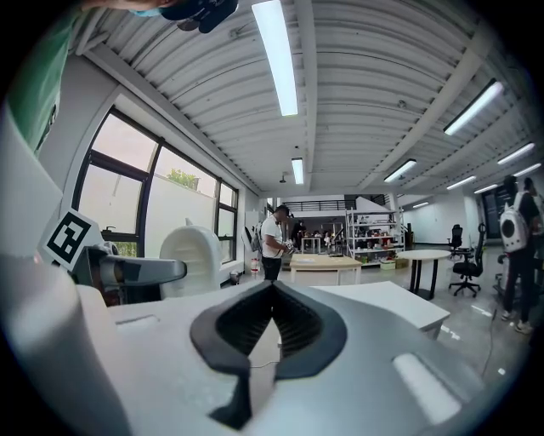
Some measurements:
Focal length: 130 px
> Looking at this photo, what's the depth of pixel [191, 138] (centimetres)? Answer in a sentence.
From where the picture was taken, pixel [191, 138] is about 171.7 cm away.
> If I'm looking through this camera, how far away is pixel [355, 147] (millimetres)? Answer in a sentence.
From where the picture was taken, pixel [355, 147] is about 2179 mm away.
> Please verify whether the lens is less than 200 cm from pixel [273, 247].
yep
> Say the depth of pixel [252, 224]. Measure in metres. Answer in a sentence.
Along the camera's viewing axis, pixel [252, 224] is 3.653 m out.
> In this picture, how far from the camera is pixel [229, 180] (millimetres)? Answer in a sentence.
From where the picture was taken, pixel [229, 180] is about 3223 mm away.
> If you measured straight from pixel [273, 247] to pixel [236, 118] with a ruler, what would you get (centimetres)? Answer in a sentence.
The distance of pixel [273, 247] from pixel [236, 118] is about 199.1 cm.
